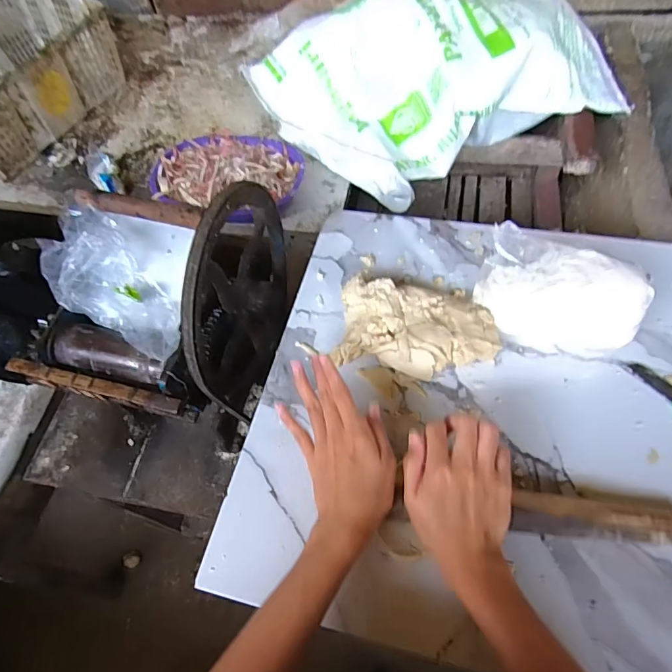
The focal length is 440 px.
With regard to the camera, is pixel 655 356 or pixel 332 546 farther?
pixel 655 356

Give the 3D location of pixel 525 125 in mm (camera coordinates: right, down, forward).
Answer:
(388, -422, 986)

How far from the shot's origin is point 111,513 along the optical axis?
1.16 meters

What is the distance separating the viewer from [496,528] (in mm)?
338

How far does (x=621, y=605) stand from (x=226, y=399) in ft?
1.48

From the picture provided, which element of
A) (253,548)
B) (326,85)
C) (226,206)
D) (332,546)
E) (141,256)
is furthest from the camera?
(326,85)

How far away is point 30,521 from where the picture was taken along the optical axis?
30.30 inches

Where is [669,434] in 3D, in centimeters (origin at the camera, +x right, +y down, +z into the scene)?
(31.6, 9.8, 41.9)

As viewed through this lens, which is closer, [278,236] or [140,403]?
[140,403]

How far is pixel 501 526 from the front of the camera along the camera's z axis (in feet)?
1.12

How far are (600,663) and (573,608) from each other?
4.1cm

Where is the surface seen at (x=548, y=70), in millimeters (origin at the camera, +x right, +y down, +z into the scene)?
(391, -480, 900)

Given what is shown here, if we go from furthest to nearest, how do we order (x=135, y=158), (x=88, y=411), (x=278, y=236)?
(x=135, y=158) → (x=88, y=411) → (x=278, y=236)

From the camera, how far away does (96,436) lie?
705 mm

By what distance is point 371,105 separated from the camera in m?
0.96

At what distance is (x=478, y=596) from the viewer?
1.029 ft

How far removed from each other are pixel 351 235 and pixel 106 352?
338mm

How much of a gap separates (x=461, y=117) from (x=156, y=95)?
30.56 inches

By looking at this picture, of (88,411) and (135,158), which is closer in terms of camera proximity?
(88,411)

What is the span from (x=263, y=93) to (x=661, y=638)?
105.2 centimetres

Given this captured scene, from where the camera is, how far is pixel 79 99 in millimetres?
1138

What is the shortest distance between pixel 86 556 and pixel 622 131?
1635mm

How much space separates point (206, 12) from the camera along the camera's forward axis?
1.39 m
